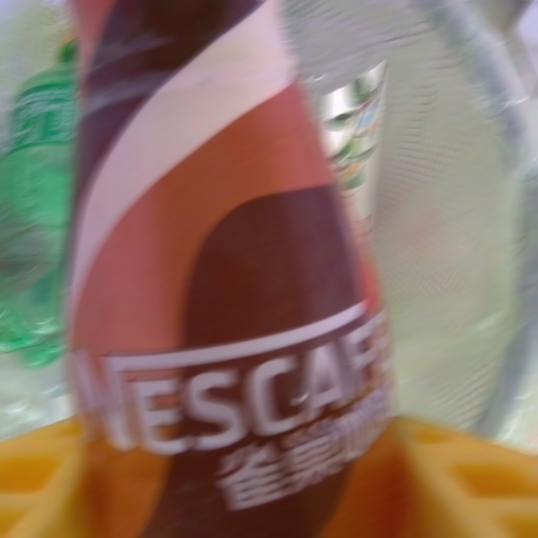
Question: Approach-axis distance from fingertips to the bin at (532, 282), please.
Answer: 51 millimeters

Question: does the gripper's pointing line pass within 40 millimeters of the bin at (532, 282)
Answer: No

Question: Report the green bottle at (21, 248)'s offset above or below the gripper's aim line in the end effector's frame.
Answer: Up: 7 millimeters

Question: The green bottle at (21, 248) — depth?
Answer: 145 millimeters

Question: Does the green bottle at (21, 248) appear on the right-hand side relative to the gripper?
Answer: No

